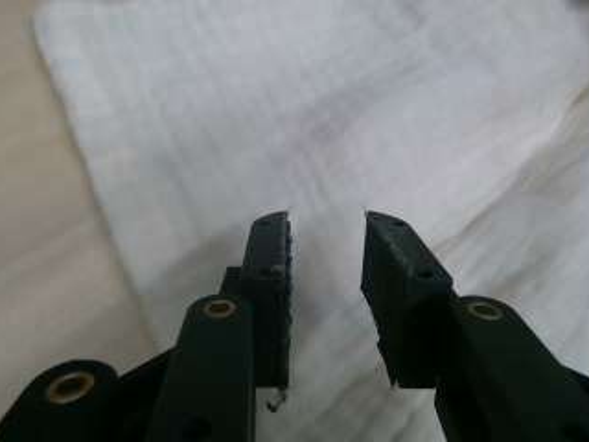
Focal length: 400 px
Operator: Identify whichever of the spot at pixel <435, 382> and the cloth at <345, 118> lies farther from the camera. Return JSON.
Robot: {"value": "cloth at <345, 118>"}
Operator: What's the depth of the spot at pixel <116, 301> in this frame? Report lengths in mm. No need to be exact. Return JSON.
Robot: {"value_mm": 114}
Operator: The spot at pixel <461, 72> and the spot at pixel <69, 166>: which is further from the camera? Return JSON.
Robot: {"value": "spot at pixel <461, 72>"}
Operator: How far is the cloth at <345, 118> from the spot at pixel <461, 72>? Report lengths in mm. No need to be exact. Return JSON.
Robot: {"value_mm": 75}
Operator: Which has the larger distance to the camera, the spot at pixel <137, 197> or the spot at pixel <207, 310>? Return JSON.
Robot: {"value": "spot at pixel <137, 197>"}
